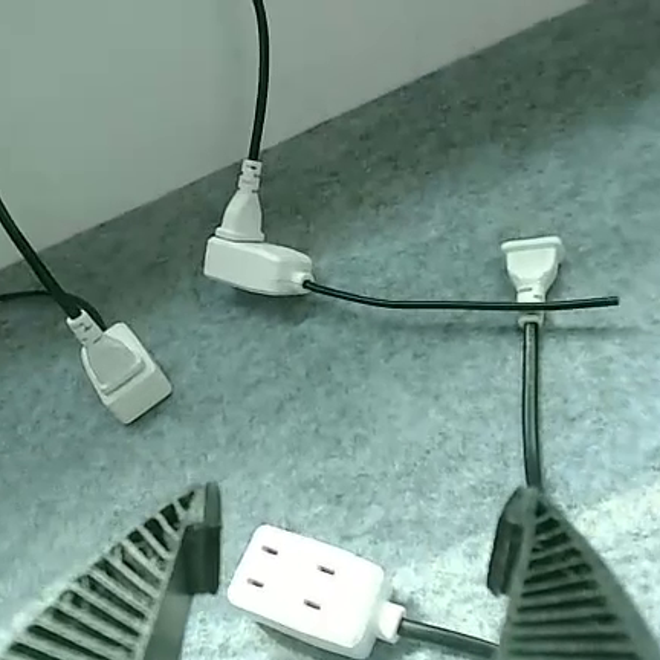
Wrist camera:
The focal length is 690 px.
Checking the outlet block against the single socket, the one with less depth is the outlet block.
Taking depth into account, the outlet block @ x=309, y=588 and the white adapter @ x=255, y=263 are 15.4 centimeters apart.
The estimated width of the outlet block is 3.1 centimeters.
The overall length of the outlet block works out to 5.0 centimeters.
Between the white adapter and the loose plug, the nearer to the camera turns out to be the loose plug.
